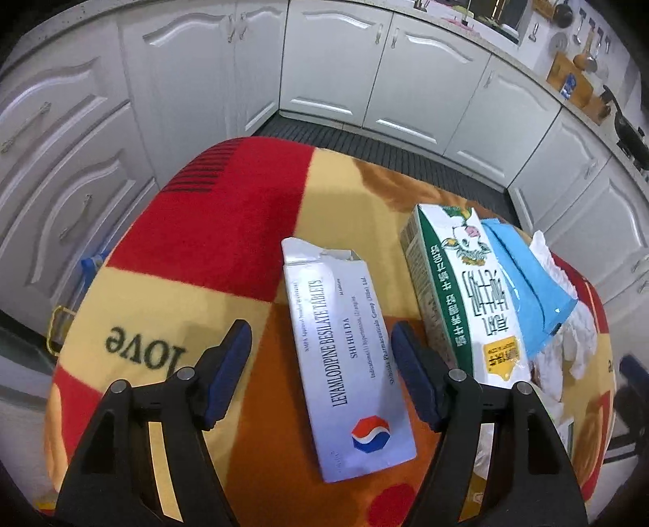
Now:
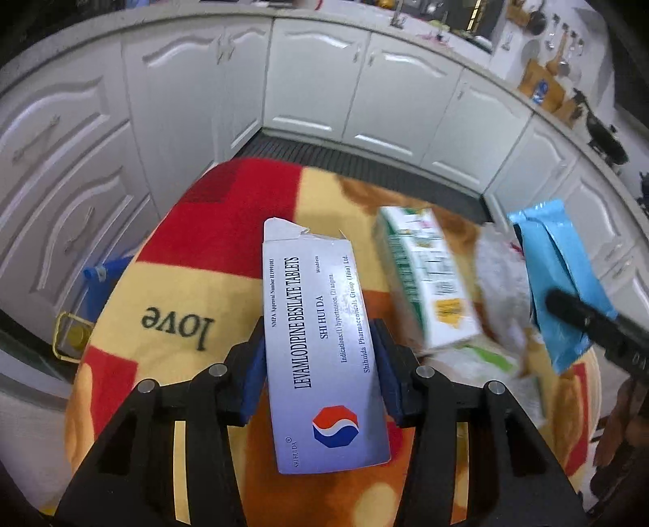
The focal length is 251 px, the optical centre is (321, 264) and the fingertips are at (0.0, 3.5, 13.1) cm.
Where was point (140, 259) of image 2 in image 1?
[111, 264]
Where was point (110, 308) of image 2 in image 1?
[78, 323]
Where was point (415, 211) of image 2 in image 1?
[458, 211]
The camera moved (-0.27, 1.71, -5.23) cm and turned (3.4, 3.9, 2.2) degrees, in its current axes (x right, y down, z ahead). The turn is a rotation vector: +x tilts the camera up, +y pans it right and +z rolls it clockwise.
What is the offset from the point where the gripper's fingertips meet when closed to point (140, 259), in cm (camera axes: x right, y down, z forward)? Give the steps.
Same point in image 1: (111, 264)
Lens distortion: too large to triangulate
Estimated depth: about 17.1 cm
Right of the camera: about -15.3 cm
Down from the camera: about -0.5 cm
Offset = (right, down, depth) - fingertips = (-15.3, -0.5, 17.1) - (0.0, 3.5, 13.1) = (-15.3, -4.0, 4.0) cm
Between the fingers? no
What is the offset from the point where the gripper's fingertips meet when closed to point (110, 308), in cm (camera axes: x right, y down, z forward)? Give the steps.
Same point in image 1: (78, 323)
Lens distortion: too large to triangulate
Estimated depth: about 14.1 cm
Right of the camera: about -16.6 cm
Down from the camera: about 3.4 cm
Offset = (right, down, depth) - fingertips = (-16.6, 3.4, 14.1) - (0.0, 3.5, 13.1) = (-16.6, -0.1, 1.0) cm
Between the fingers? no
